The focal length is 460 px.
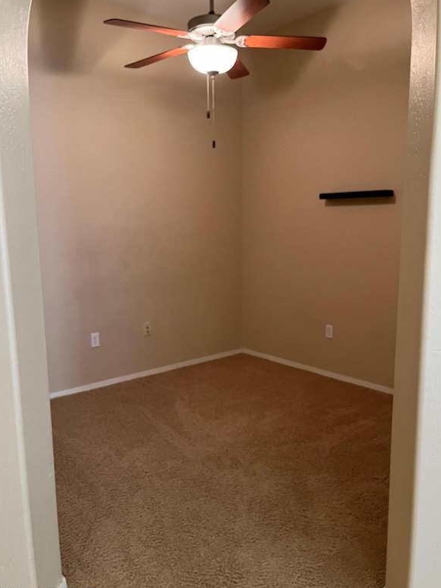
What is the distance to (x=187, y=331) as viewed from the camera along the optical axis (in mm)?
4109

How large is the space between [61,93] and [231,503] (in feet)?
9.34

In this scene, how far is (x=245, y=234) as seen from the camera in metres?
4.38

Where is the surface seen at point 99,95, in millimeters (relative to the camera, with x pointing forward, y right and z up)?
(3409, -880, 1450)

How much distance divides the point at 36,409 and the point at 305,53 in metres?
3.41

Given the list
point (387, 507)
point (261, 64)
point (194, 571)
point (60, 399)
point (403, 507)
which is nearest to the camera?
point (403, 507)

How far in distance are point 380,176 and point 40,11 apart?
2.54 m

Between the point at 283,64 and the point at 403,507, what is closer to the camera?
the point at 403,507

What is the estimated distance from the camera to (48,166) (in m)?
3.23

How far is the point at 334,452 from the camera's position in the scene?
249 centimetres

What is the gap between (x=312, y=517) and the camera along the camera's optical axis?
1.95 m

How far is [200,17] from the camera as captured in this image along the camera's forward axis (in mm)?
2356

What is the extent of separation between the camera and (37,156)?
318cm

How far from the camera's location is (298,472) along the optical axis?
2.30 metres

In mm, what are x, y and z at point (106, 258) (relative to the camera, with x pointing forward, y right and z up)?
(3580, -875, 274)

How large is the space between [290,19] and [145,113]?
1361 mm

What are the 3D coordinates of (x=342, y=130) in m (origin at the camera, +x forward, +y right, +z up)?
(3.50, 0.93, 1.24)

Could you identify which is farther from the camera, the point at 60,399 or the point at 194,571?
the point at 60,399

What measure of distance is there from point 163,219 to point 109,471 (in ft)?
7.05

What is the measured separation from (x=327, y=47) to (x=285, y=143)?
0.76 m

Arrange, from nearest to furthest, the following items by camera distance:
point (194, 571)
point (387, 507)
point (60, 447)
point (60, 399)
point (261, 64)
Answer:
point (194, 571), point (387, 507), point (60, 447), point (60, 399), point (261, 64)

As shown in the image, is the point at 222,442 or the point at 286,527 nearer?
the point at 286,527

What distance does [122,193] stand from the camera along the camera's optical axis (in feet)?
11.8
